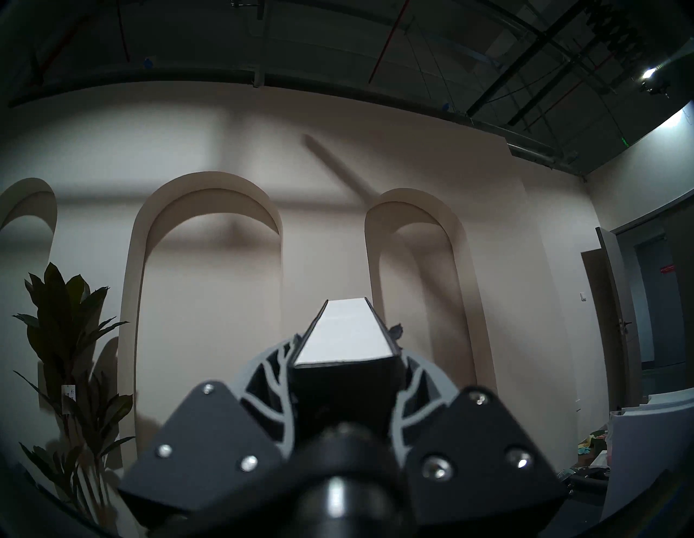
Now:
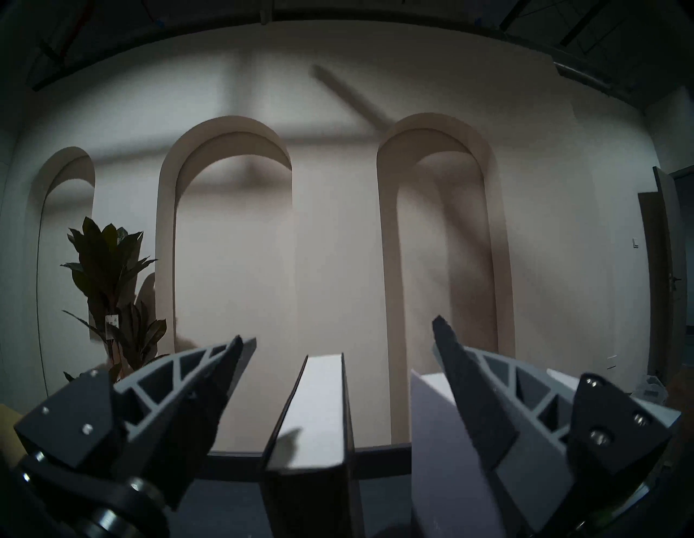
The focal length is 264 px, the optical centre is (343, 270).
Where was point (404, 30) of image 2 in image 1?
[382, 111]
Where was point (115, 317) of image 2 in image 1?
[72, 387]
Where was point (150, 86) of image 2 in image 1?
[130, 128]
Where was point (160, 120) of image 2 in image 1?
[139, 165]
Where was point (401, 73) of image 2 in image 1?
[381, 151]
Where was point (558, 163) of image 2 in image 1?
[514, 232]
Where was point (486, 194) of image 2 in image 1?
[455, 260]
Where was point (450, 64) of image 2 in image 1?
[422, 145]
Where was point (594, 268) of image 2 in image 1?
[554, 322]
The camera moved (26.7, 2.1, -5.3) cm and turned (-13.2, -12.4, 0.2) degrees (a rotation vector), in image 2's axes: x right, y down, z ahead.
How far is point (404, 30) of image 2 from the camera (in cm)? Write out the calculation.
Same point in image 1: (382, 111)
Lens distortion: too large to triangulate
Depth ≈ 160.8 cm
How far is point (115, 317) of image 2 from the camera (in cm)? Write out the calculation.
Same point in image 1: (72, 387)
Lens distortion: too large to triangulate
Depth ≈ 122.1 cm
